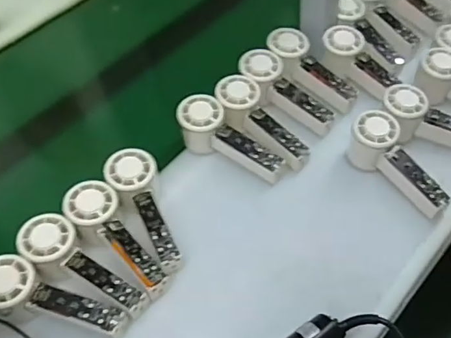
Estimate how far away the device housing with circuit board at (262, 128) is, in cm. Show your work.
Edge pixels: (223, 77), (298, 170)
Real span ≈ 15.4 cm
Apparent span = √((298 - 223)² + (170 - 77)²) = 119 px
Focal length ≈ 490 px
Depth = focal length × real span / apparent span = 490 × 15.4 / 119 = 63.4 cm
